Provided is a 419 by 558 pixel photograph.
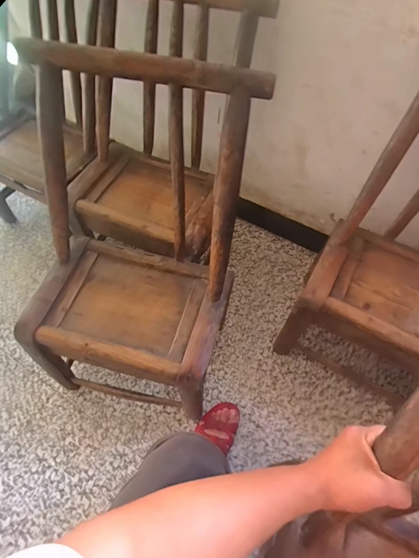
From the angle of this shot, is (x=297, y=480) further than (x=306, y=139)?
No

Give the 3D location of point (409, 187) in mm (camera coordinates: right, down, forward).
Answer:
(485, -221, 757)

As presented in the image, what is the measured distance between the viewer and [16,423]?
2.666 ft

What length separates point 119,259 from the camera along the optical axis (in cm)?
71.9

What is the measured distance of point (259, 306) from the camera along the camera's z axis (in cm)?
96.6

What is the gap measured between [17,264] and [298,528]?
114.3cm

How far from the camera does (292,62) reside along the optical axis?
0.721 meters

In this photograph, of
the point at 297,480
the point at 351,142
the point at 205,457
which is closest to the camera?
the point at 297,480

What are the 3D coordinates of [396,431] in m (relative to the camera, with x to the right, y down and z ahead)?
(0.178, 0.145, 0.297)

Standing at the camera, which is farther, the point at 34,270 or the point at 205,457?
the point at 34,270

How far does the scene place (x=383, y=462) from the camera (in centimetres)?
31.0

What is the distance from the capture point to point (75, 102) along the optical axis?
0.896m

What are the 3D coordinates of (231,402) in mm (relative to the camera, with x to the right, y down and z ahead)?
(58, 322, 813)

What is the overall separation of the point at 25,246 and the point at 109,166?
518 mm

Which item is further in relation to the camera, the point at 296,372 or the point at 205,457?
the point at 296,372

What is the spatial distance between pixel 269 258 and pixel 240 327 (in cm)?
27.0

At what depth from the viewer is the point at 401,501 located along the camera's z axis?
291 millimetres

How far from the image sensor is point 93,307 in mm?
659

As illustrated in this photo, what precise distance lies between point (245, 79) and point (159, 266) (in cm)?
39.0

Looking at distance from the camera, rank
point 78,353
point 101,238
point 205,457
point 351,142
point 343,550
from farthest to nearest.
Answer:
1. point 101,238
2. point 351,142
3. point 78,353
4. point 343,550
5. point 205,457

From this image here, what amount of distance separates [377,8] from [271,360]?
79.0 centimetres

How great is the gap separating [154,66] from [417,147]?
0.605 metres

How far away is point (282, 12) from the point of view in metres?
0.659
